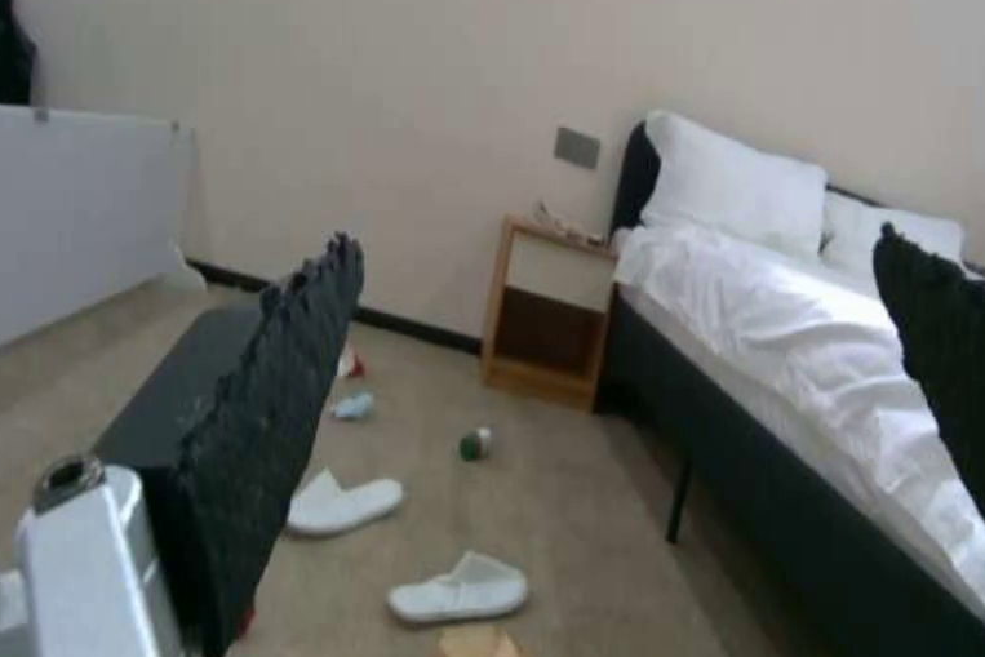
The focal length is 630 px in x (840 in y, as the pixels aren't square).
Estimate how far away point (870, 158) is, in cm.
271.1
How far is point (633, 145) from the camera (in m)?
2.446
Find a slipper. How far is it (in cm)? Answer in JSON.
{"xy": [480, 586], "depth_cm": 111.2}
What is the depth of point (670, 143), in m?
2.391
